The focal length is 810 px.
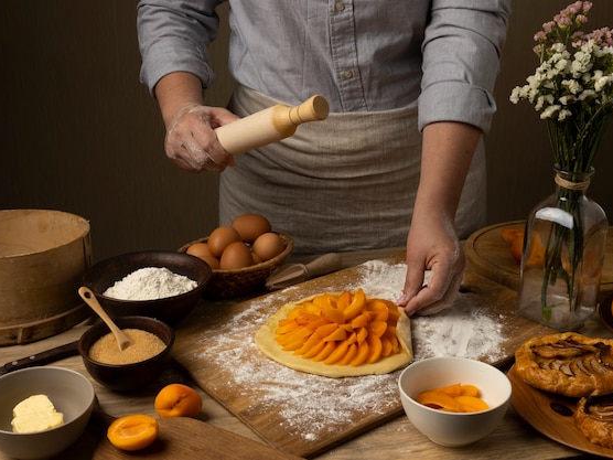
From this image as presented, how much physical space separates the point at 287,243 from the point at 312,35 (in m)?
0.53

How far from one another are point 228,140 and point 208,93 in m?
1.86

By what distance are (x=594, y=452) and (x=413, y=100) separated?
3.77ft

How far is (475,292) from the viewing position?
5.50 ft

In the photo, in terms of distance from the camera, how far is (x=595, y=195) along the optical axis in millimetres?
3826

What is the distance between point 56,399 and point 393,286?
0.74 m

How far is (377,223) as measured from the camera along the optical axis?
6.93 ft

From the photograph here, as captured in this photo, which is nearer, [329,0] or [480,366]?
[480,366]

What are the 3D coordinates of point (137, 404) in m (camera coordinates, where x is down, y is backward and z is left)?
(0.28, -1.29, 0.27)

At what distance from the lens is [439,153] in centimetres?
168

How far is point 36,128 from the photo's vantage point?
325cm

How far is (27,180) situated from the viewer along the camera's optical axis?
10.8 feet

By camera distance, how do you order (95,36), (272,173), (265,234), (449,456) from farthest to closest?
(95,36)
(272,173)
(265,234)
(449,456)

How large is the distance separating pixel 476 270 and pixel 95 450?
97cm

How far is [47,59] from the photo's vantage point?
10.4 feet

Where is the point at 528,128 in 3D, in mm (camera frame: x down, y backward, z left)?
(-462, -3653, -1013)

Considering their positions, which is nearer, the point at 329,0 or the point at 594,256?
the point at 594,256

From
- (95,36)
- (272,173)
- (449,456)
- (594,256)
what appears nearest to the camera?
(449,456)

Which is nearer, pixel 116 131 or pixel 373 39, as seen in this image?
pixel 373 39

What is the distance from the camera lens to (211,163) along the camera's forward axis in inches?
66.8

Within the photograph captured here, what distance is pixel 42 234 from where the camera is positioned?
1683 millimetres

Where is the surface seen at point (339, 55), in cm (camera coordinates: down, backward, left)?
(-42, -194, -8)

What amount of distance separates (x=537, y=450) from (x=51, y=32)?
2.63 m
